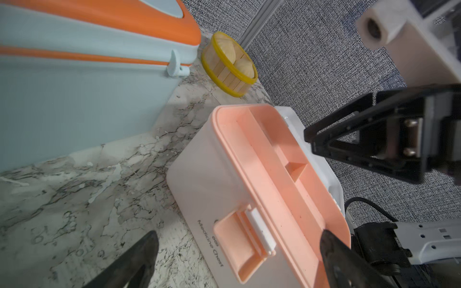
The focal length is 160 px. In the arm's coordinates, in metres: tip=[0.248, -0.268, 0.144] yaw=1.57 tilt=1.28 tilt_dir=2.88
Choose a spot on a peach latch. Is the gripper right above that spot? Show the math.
Peach latch: pixel (239, 239)
Spot straight below the gripper: (155, 263)
Error right in the picture ≈ 0.020 m
Error up in the picture ≈ 0.005 m
Picture right, in the arm's axes = (cos(yaw), sin(yaw)) = (cos(1.57), sin(1.57)) = (0.001, 1.000)
Picture up, in the arm's axes = (-sin(yaw), cos(yaw)) = (-1.000, 0.001)
Move = error right × picture right + error up × picture up = 0.020 × (0.001, 1.000) + 0.005 × (-1.000, 0.001) = (-0.005, 0.020) m
New position = tip + move = (0.248, -0.268) + (-0.005, 0.020) = (0.243, -0.248) m
Distance to move = √((-0.005)² + 0.020²) = 0.021 m
Lined up (within 0.02 m)? 0.021 ≥ 0.02, so no
